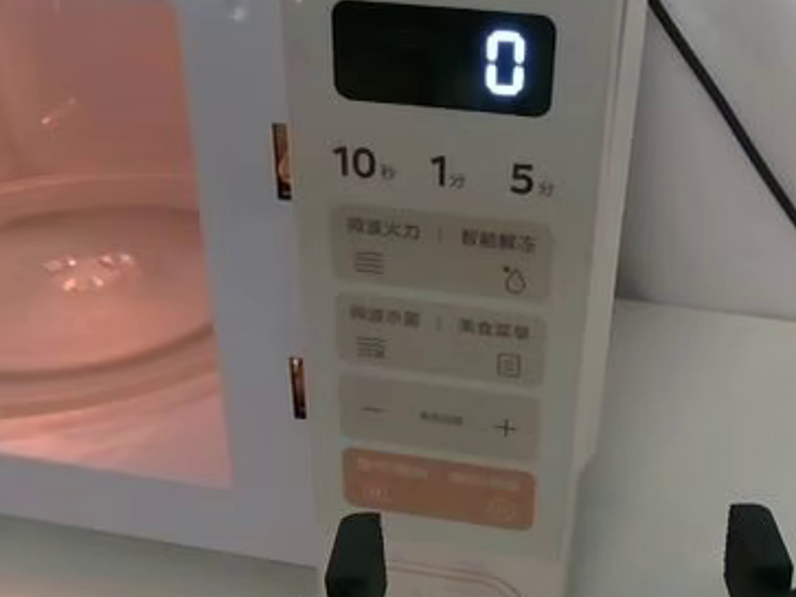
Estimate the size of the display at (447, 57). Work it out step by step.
Real span ≈ 5.4 cm
Edges: (333, 48), (554, 67)
Span in the image = √((554 − 333)² + (67 − 48)²) = 222 px
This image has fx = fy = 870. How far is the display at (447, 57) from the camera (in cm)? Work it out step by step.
Depth = focal length × real span / span in the image = 870 × 5.4 / 222 = 21.2 cm
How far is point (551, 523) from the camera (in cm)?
26.7
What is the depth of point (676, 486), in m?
0.400
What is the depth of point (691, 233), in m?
0.528
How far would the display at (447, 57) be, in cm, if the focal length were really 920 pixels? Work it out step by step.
Depth = focal length × real span / span in the image = 920 × 5.4 / 222 = 22.4 cm
